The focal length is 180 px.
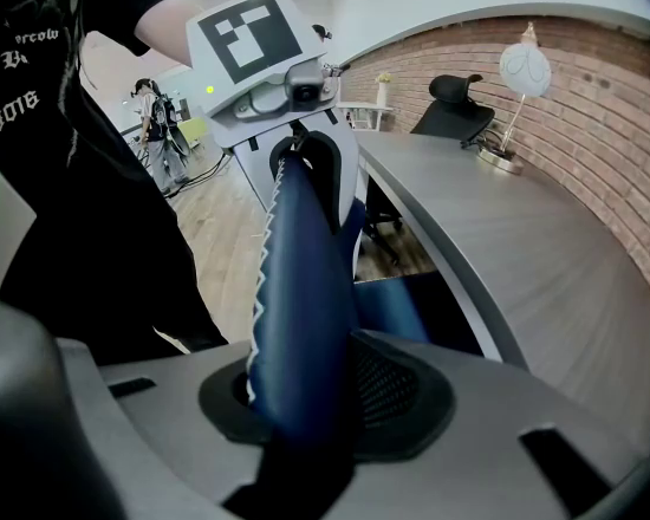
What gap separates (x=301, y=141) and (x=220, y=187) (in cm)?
214.9

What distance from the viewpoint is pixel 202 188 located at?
180.0cm

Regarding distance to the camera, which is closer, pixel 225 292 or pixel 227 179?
pixel 225 292

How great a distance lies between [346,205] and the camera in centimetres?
15.8

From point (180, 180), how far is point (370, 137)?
9.165ft

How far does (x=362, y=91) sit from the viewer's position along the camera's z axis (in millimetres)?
1912

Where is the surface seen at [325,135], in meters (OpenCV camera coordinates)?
(0.000, -0.105, 0.128)

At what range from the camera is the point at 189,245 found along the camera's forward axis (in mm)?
1187

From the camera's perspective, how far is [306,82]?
3.44 inches

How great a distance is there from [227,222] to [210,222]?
6.58 inches

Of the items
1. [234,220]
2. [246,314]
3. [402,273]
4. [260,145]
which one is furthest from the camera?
[234,220]

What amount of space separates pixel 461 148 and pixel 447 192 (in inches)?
15.07

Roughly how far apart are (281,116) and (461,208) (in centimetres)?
23.2

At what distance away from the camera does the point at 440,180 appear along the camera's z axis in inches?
9.51

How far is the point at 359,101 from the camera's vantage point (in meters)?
2.082

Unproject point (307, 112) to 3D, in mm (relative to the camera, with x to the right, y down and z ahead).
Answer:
(-15, -122, 118)

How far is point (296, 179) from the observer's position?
0.395 ft

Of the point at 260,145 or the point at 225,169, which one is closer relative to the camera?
the point at 260,145

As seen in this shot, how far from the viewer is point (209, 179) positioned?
6.452 ft

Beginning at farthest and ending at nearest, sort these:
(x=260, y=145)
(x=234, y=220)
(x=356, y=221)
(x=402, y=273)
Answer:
(x=234, y=220)
(x=402, y=273)
(x=356, y=221)
(x=260, y=145)

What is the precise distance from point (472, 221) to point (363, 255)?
0.914 metres

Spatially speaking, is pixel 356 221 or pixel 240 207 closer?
pixel 356 221

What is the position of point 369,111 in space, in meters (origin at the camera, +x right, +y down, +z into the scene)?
(0.447, -1.473, 1.394)
